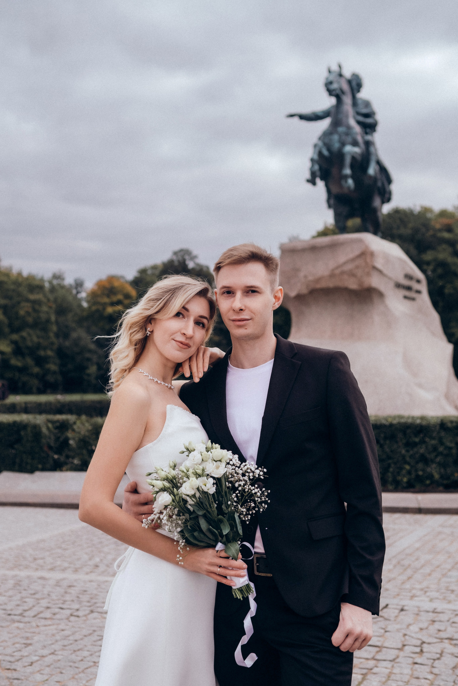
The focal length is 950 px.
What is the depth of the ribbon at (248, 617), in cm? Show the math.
Edge pixels: (243, 542), (249, 666)
Physical span ~ 29.4 cm
Apparent span = sqrt((249 - 243)**2 + (666 - 542)**2) = 124 px
Distance from the camera = focal length * physical span / apparent span = 950 * 29.4 / 124 = 225.2 cm
